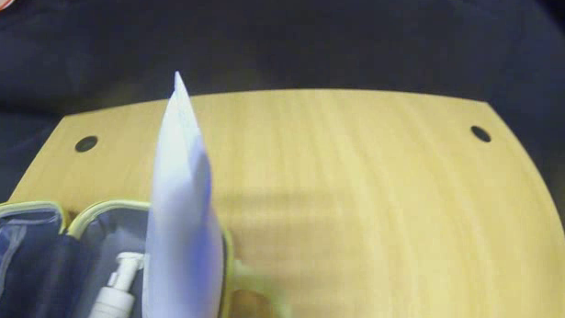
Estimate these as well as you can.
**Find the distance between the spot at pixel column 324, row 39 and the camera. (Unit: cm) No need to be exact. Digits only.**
51

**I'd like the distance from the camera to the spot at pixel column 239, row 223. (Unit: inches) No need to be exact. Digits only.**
16

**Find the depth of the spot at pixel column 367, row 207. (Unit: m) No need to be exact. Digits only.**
0.44

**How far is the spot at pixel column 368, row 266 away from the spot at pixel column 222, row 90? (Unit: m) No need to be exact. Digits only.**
0.47

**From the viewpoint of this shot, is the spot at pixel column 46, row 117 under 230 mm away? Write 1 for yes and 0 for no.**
0

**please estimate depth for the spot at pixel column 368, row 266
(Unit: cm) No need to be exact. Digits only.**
36

